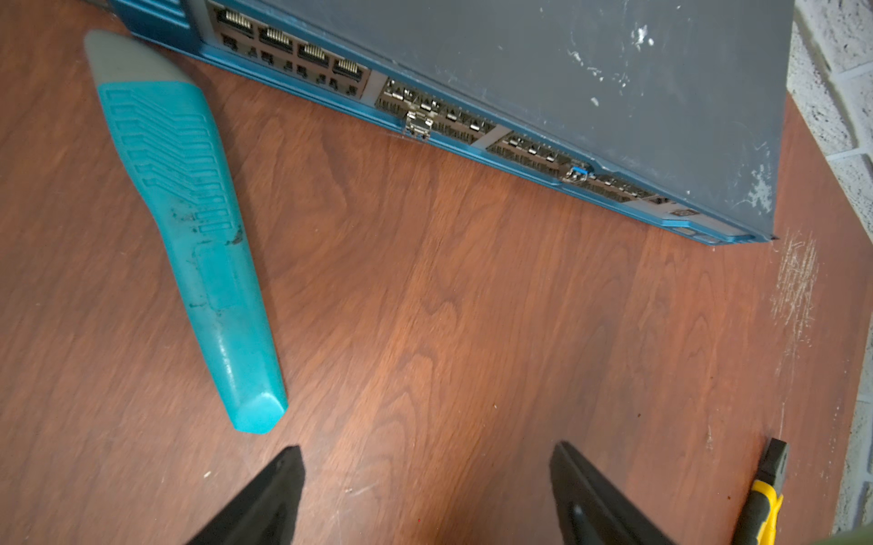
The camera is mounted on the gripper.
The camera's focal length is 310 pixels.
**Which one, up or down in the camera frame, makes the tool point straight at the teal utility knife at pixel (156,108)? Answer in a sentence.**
Move the hand up.

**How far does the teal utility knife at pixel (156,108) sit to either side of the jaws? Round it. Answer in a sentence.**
It comes to 10 centimeters left.

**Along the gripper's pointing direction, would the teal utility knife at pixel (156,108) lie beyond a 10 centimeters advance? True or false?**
false

